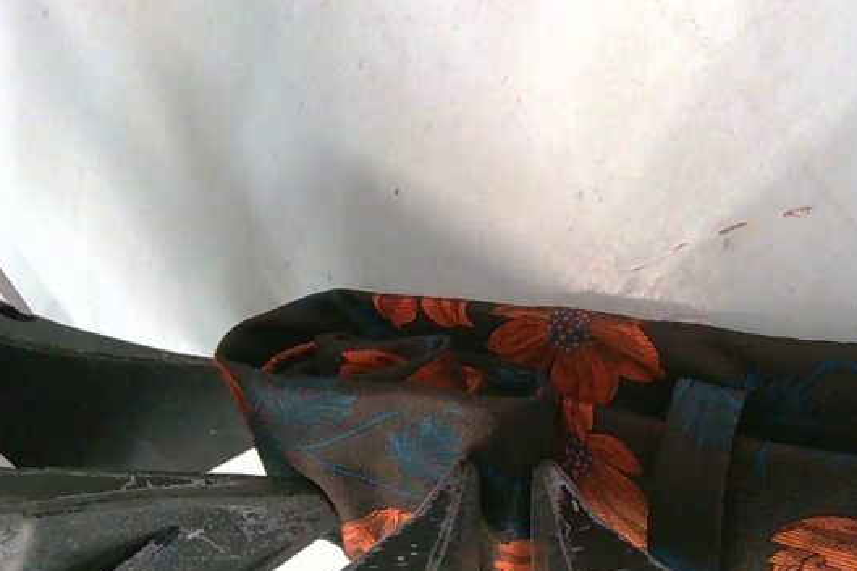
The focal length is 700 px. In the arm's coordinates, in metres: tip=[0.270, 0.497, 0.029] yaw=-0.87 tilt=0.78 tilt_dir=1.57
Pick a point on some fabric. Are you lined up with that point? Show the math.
Fabric: pixel (817, 471)
Spot straight below the gripper: (503, 471)
Error right in the picture ≈ 0.060 m
Error up in the picture ≈ 0.018 m
Picture right, in the arm's axes = (cos(yaw), sin(yaw)) = (cos(-0.87), sin(-0.87)) = (0.645, -0.764)
Picture up, in the arm's axes = (-sin(yaw), cos(yaw)) = (0.764, 0.645)
Move = error right × picture right + error up × picture up = 0.060 × (0.645, -0.764) + 0.018 × (0.764, 0.645) = (0.052, -0.034) m
Target = tip + move = (0.270, 0.497) + (0.052, -0.034) = (0.322, 0.463) m
Distance to move = √(0.052² + (-0.034)²) = 0.062 m
Lined up (within 0.02 m)? 0.062 ≥ 0.02, so no
